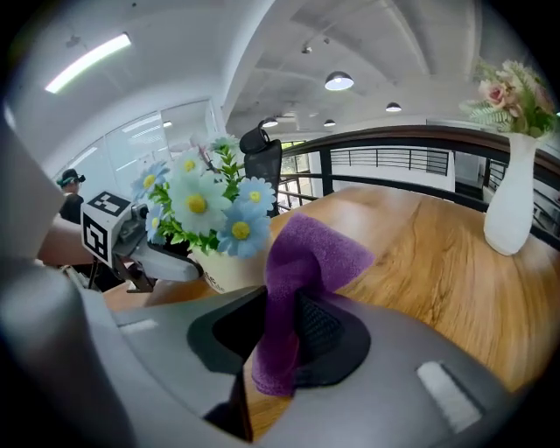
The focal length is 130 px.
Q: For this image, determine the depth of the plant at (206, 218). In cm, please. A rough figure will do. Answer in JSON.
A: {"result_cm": 10}
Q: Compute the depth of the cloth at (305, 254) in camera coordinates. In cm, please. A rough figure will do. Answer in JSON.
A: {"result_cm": 10}
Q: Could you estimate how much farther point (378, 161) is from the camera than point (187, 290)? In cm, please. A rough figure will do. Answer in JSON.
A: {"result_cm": 426}
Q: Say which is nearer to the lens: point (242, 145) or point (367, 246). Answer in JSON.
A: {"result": "point (367, 246)"}
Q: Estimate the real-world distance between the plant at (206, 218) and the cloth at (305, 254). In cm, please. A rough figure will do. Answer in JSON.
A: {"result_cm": 8}
